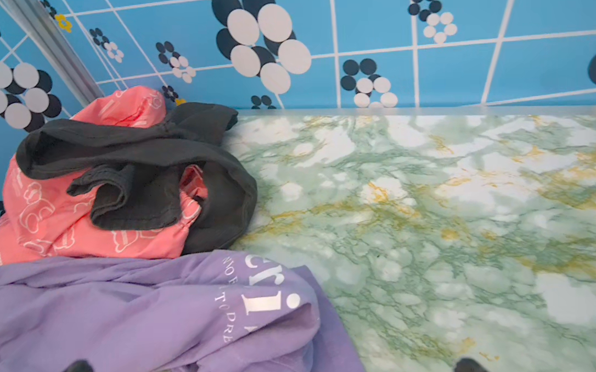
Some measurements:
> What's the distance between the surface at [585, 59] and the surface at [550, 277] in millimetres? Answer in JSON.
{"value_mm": 258}
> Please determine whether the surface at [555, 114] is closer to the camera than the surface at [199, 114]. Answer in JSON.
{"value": true}
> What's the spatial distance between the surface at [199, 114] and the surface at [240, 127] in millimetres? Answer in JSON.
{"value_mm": 74}
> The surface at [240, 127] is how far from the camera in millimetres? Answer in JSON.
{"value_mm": 604}
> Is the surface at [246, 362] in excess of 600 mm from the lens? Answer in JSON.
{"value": false}
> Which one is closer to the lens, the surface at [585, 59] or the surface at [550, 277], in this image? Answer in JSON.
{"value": "surface at [550, 277]"}
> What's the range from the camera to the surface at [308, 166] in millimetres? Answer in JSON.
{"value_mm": 498}
